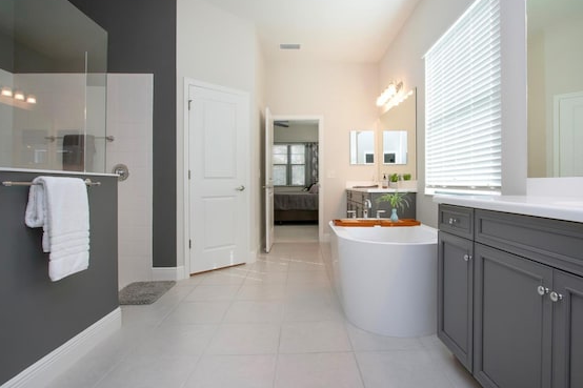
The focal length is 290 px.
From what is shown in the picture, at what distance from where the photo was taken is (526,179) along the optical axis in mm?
1674

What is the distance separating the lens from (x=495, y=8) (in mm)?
1924

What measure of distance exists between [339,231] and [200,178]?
1.71 m

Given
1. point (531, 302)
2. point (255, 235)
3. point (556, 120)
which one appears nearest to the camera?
point (531, 302)

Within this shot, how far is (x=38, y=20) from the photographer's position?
2.69 meters

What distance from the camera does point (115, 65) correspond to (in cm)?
305

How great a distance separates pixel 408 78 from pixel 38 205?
3.60 meters

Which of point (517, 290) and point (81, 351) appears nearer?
point (517, 290)

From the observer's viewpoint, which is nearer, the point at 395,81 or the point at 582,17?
the point at 582,17

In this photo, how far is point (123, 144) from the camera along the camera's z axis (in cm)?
304

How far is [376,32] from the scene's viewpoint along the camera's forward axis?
381cm

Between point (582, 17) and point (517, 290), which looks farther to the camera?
point (582, 17)

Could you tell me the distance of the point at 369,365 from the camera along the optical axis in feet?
5.09

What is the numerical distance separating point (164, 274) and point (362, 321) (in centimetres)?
210

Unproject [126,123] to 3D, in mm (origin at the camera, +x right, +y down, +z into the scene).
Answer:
(-1682, -723, 3043)

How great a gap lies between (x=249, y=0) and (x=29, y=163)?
2587 millimetres

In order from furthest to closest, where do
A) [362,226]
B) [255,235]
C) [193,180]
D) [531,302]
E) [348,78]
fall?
[348,78]
[255,235]
[193,180]
[362,226]
[531,302]

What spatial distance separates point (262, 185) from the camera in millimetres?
4340

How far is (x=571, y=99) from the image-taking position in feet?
4.39

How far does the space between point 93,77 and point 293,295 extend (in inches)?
102

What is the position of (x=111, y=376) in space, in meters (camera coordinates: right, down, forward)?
(-0.90, 0.92, 1.50)

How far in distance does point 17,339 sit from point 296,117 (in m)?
4.19

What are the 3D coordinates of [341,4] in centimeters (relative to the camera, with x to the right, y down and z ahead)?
(56, -209, 323)
